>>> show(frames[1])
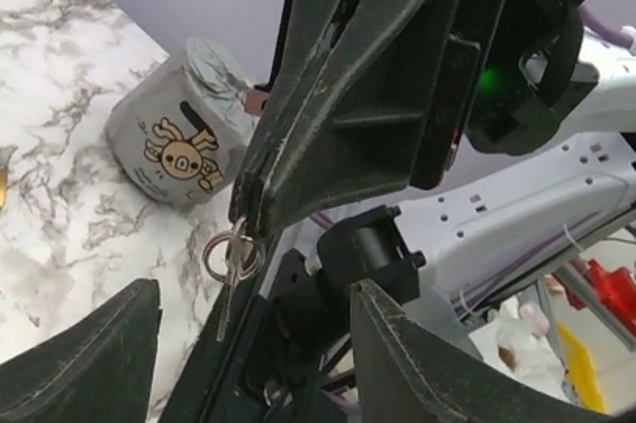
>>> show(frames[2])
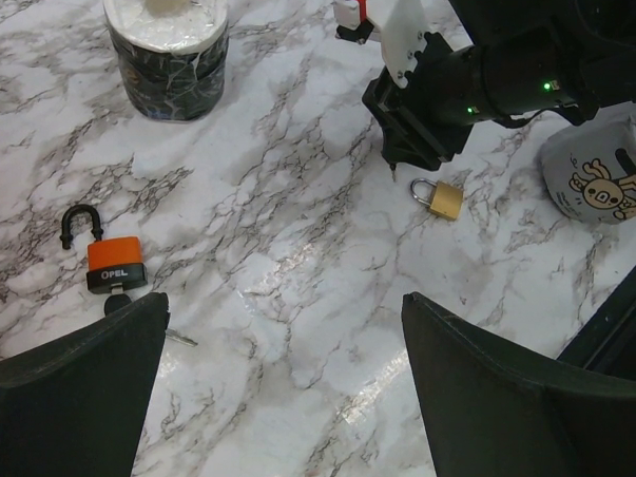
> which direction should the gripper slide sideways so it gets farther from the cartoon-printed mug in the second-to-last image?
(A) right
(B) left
A
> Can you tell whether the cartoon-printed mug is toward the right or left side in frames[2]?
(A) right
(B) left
A
